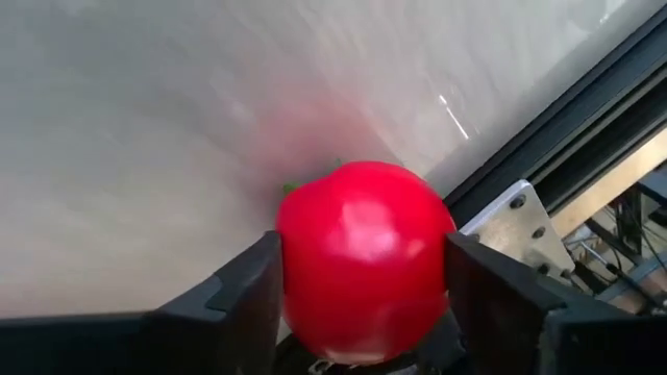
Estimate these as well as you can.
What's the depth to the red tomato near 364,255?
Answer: 3.8 inches.
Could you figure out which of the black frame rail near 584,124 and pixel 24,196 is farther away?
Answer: The black frame rail near 584,124.
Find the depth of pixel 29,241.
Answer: 4.4 inches.
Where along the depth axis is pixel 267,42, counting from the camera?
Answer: 4.0 inches.
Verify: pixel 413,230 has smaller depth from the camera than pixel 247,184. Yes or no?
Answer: Yes.
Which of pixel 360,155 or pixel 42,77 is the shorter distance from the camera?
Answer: Pixel 42,77.
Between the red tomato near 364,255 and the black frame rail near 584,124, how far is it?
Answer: 6.1 inches.
